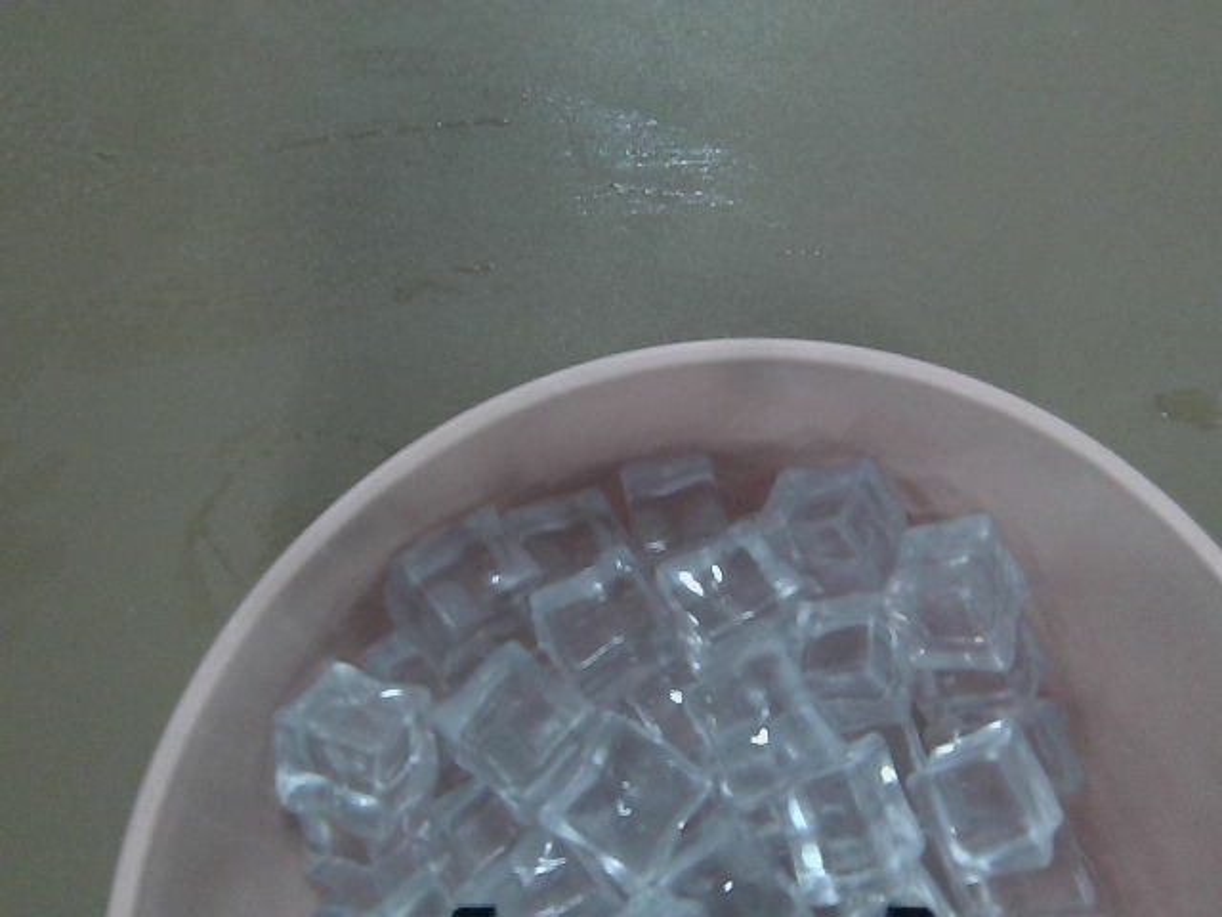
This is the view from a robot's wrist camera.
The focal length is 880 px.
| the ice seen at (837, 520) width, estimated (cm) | 2.7 |
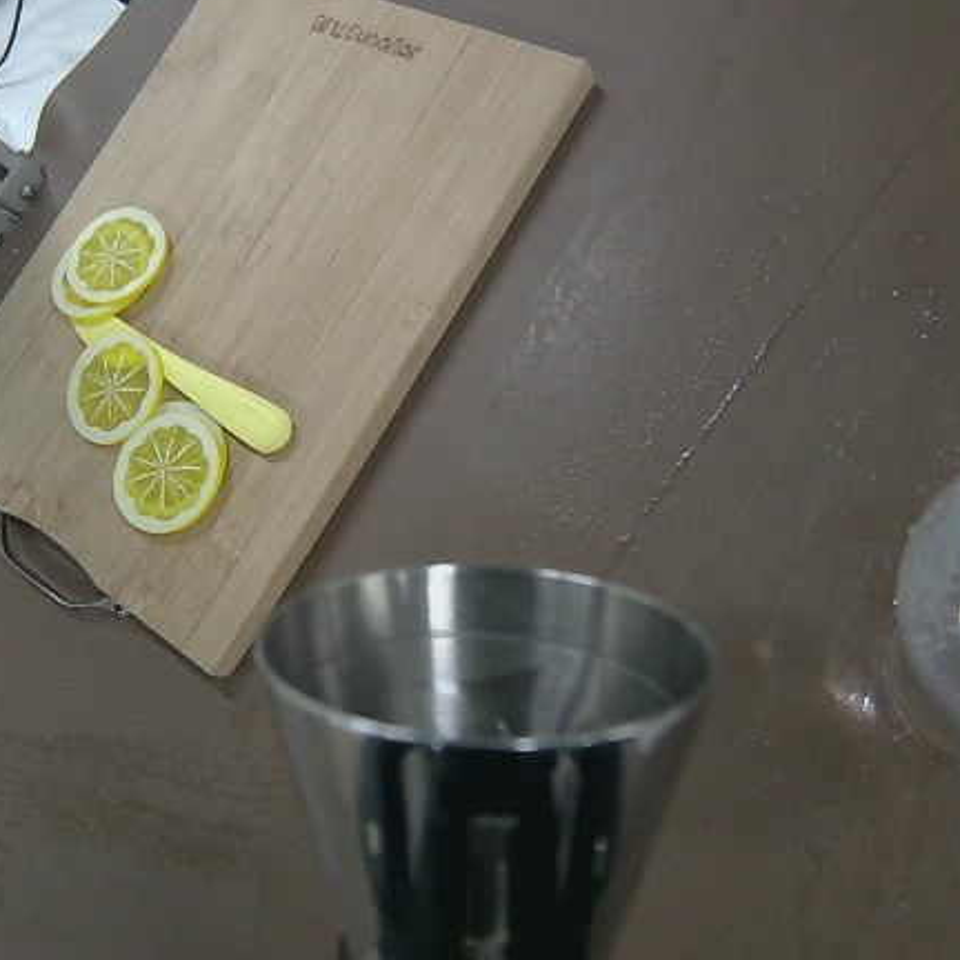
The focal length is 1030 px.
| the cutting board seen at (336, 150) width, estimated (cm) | 32.2 |
